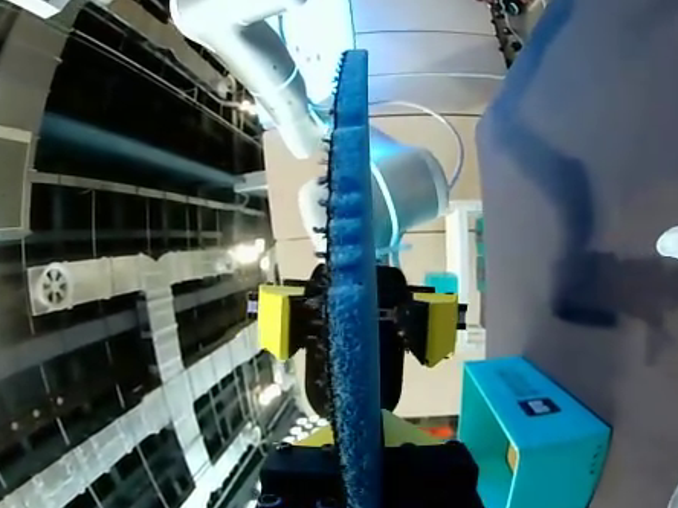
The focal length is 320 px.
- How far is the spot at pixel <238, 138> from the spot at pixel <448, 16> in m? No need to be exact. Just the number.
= 6.0
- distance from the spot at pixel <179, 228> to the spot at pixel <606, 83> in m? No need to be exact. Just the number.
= 6.5
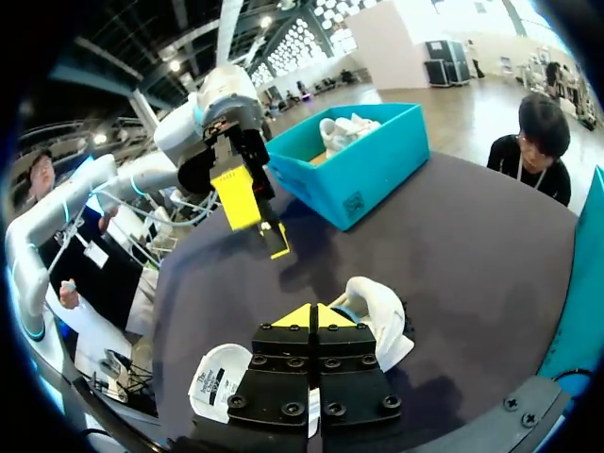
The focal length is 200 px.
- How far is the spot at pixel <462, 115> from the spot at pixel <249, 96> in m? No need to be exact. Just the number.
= 3.4
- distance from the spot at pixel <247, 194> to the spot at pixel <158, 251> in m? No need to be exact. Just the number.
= 3.7
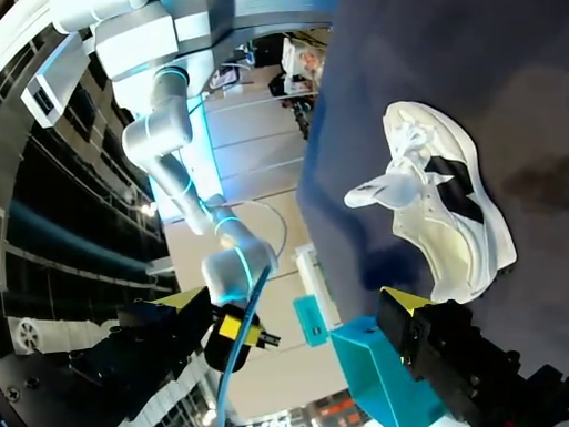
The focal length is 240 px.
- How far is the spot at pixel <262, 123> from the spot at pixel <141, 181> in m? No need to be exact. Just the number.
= 5.5
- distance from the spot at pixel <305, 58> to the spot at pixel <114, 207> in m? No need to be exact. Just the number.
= 6.3
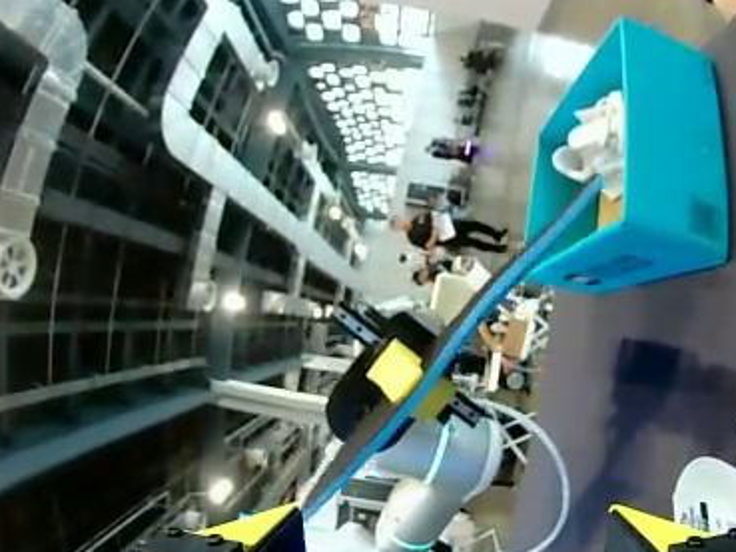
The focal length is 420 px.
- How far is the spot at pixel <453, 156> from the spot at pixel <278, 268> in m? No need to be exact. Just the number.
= 3.9
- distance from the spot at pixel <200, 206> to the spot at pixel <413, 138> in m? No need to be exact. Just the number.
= 3.9
